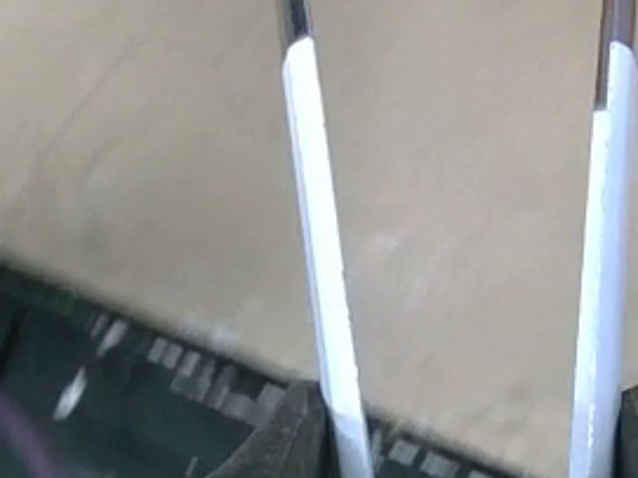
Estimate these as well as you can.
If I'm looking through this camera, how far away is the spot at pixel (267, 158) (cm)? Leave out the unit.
43.5
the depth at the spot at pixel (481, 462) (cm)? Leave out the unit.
38.6
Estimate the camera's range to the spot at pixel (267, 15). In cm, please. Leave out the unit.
44.8
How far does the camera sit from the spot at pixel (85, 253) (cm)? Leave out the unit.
44.9
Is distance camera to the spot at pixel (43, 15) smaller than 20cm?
no
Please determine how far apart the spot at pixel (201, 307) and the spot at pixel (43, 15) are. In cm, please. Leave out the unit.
15.2
